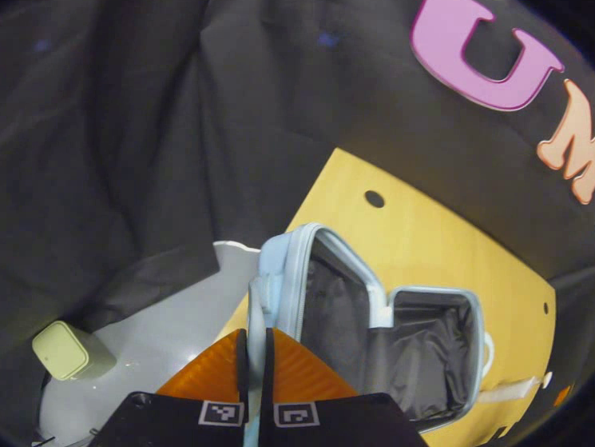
### i need the depth for point <53, 184>
Measure in millimetres. Number only.
323

### If you measured from the camera, would point <335, 171> or point <152, 248> be closer?
point <335, 171>

### Measure how far point <335, 171> and point <61, 338> are from each other. Measure in millimetres. Number only.
995

### how about point <61, 338>, is it farther than 300 mm from the camera
Return a boolean.
true

### does point <113, 229> sit further than 900 mm away from the lens
Return a boolean.
false

### How far apart, point to point, are point <53, 184> and point <113, 229>? Measure in millimetres. Number only.
248

